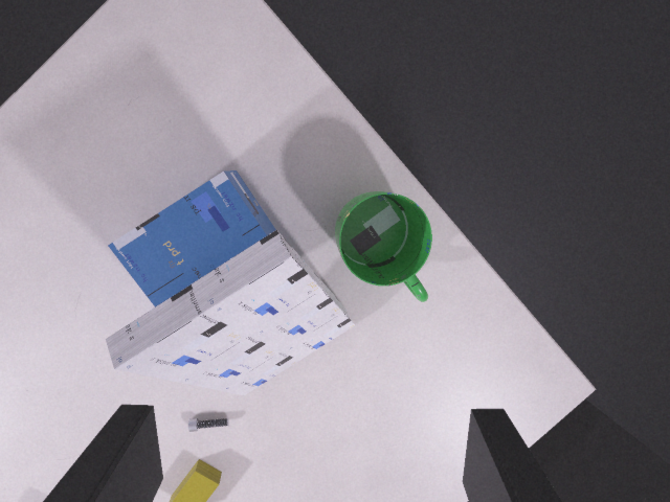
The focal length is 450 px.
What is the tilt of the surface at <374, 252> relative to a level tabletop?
0 deg
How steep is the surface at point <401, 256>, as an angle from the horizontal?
84 deg
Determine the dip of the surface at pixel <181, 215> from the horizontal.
0 deg
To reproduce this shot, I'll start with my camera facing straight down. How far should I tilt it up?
12 deg
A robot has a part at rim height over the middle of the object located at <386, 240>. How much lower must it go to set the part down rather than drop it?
0.07 m
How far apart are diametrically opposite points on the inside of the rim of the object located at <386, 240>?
0.08 m
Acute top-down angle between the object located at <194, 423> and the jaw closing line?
2 deg
